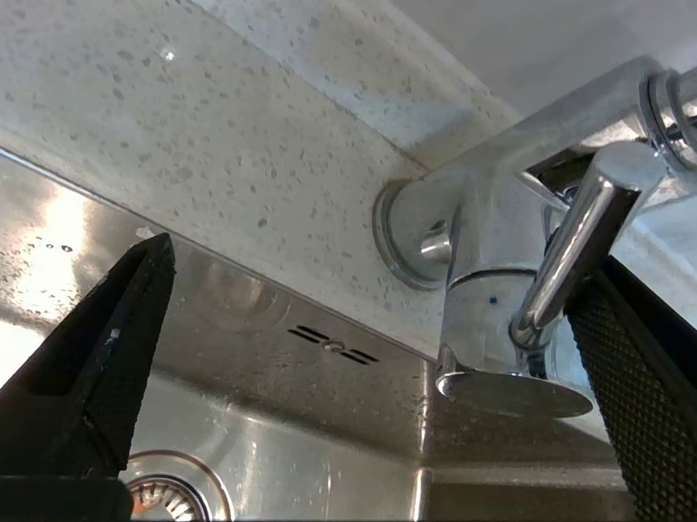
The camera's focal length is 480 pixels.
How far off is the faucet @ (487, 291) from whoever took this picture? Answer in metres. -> 0.152
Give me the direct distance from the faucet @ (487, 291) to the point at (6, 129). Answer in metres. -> 0.162
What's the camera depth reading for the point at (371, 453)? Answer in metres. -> 0.433
